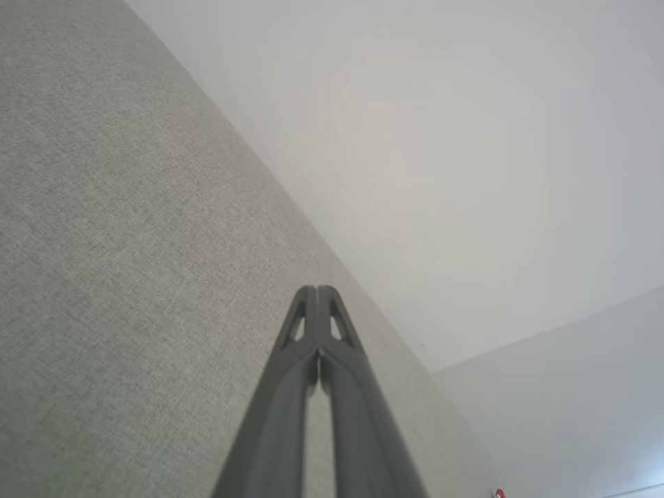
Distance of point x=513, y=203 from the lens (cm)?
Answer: Depth: 61.8 cm.
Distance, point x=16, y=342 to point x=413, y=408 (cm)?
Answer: 38.2 cm or so.
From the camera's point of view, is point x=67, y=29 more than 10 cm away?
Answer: yes
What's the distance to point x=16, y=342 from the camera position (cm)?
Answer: That's 13.8 cm.
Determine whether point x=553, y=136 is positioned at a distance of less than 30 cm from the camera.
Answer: no
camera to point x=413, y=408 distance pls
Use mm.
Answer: The depth is 406 mm.
